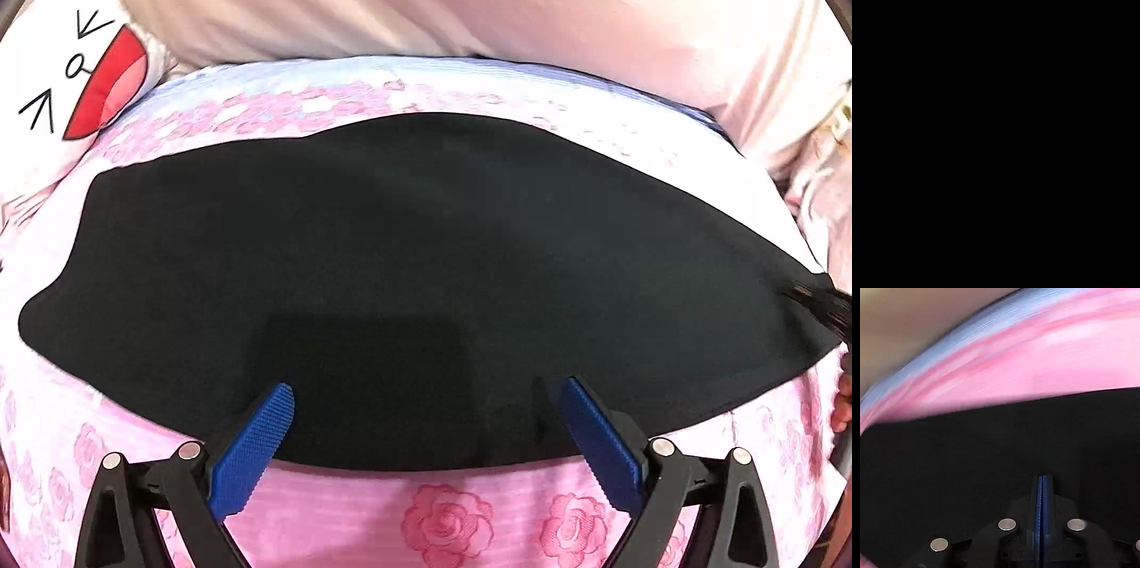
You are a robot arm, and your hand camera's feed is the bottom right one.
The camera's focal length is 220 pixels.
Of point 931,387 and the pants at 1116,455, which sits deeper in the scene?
point 931,387
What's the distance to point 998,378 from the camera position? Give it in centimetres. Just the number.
23.5
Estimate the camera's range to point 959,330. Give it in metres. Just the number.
0.400
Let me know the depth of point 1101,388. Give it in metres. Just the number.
0.161
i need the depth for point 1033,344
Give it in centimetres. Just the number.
24.4
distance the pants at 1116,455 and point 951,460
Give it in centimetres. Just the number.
12.6
